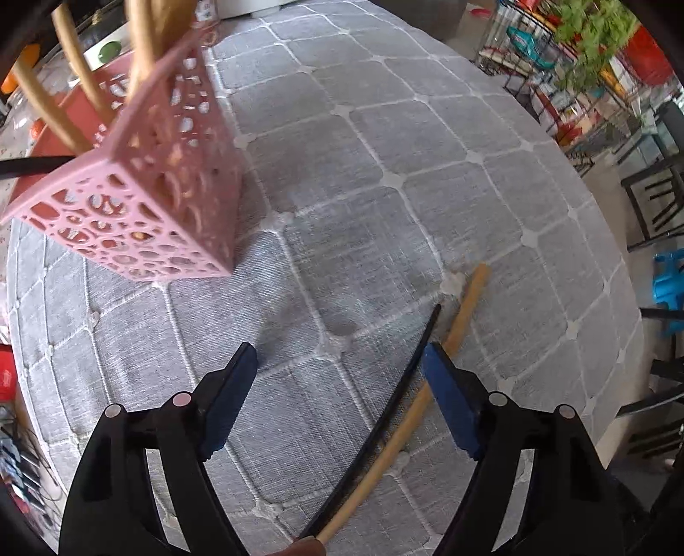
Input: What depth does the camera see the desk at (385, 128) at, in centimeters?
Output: about 15.7 centimeters
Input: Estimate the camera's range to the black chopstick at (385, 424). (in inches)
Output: about 4.4 inches
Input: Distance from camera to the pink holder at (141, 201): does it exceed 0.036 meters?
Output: yep
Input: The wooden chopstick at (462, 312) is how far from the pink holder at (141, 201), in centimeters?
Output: about 14.2 centimeters
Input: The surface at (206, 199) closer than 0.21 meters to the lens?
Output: yep
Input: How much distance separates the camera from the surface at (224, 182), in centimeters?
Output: about 11.2 centimeters
